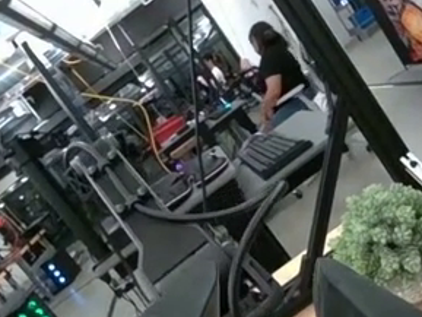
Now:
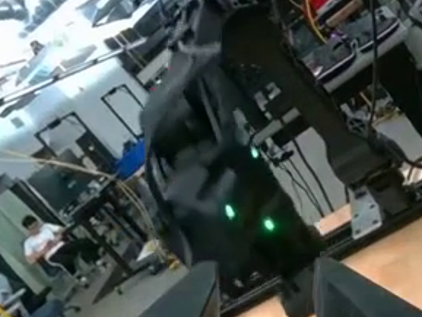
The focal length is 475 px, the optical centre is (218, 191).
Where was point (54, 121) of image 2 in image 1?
out of view
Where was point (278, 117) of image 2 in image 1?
[117, 251]
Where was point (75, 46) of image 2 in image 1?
out of view
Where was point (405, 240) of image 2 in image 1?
out of view
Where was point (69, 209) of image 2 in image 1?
out of view
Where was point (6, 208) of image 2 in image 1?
out of view
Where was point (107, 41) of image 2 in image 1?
out of view
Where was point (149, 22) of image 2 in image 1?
out of view
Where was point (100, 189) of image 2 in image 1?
out of view
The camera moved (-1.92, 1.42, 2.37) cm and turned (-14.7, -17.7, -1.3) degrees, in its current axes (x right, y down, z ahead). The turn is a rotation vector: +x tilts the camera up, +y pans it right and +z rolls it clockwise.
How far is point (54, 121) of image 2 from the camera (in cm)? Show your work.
Match in image 1: out of view, so can't triangulate
Depth by eye ≈ 523.8 cm
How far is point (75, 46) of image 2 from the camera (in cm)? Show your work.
Match in image 1: out of view, so can't triangulate
Depth by eye ≈ 526.9 cm
